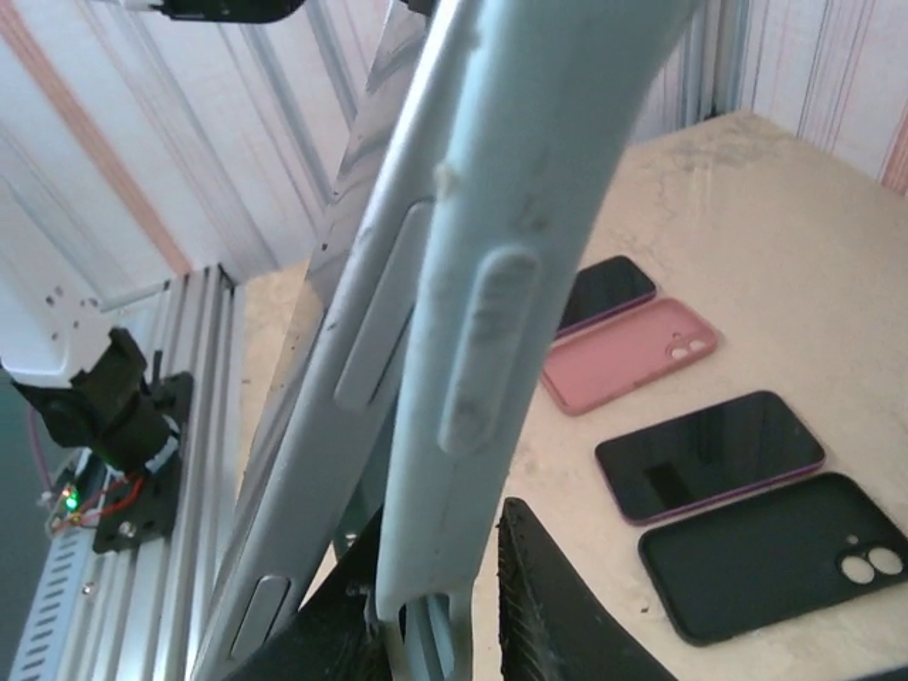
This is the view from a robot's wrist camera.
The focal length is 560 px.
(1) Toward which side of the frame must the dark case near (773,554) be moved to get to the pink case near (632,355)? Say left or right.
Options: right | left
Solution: left
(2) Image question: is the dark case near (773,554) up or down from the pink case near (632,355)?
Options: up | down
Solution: down
